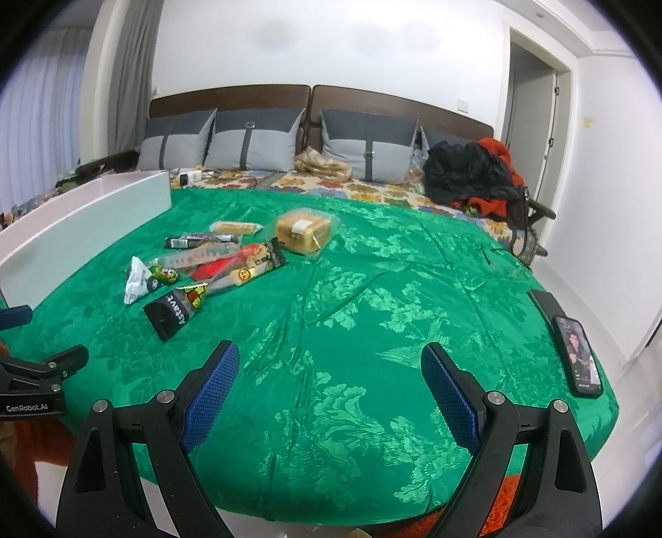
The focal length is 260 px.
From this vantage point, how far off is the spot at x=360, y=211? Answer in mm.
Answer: About 624 millimetres from the camera.
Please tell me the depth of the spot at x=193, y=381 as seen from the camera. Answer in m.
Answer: Depth: 0.075 metres.
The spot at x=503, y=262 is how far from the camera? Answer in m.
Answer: Approximately 0.474 metres.
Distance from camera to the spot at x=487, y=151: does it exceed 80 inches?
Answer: No
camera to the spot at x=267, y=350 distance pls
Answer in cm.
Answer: Around 23.3 centimetres.
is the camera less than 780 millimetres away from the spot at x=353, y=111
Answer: No
